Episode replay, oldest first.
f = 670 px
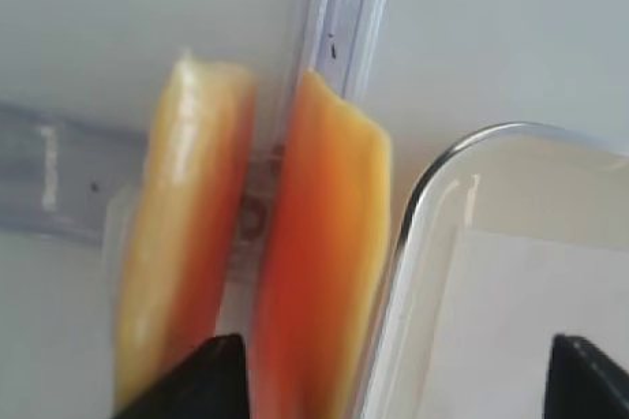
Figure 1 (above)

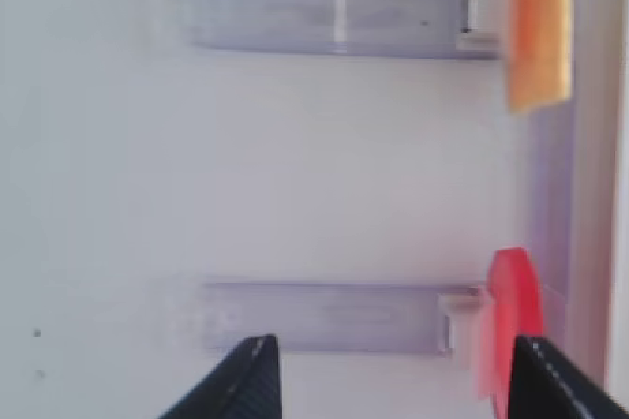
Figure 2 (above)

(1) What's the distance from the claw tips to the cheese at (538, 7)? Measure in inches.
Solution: about 6.1 inches
